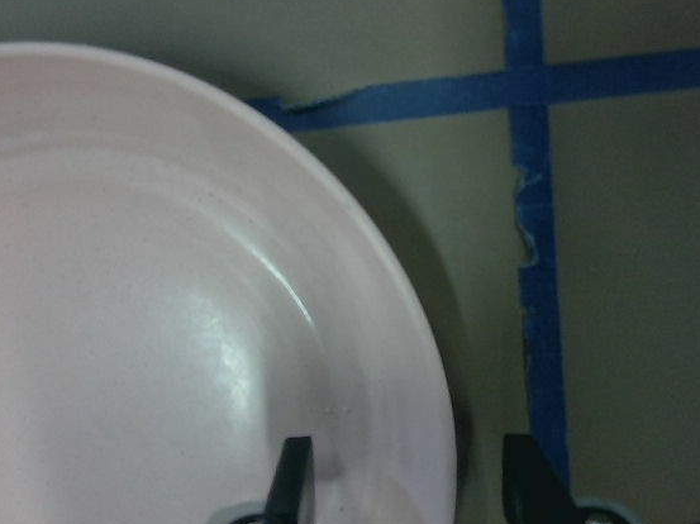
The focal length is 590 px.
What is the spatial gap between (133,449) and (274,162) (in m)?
0.093

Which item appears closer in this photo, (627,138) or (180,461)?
(627,138)

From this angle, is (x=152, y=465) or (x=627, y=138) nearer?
(x=627, y=138)

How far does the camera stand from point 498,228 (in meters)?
0.154

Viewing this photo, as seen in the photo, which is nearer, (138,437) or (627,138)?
(627,138)

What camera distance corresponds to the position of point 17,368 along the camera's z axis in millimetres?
170

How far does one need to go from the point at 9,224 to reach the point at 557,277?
15.0cm

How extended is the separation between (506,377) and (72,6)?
0.154 m

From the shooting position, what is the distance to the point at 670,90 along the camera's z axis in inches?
5.74

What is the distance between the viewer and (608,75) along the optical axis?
14.7 centimetres

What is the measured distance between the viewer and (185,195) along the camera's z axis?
0.519ft

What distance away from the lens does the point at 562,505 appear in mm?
118

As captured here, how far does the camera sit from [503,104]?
0.493 ft

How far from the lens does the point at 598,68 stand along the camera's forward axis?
0.147 meters

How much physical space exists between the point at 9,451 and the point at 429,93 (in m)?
0.157

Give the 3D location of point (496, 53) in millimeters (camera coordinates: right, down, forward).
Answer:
(38, -53, 149)

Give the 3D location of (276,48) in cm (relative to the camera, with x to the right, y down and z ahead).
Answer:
(-1.9, -5.6, 15.5)

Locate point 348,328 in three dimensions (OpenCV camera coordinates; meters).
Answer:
(0.000, 0.018, 0.155)

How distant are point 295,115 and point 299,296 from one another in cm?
4.8

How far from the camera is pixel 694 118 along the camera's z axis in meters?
0.146

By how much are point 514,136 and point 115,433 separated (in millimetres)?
138
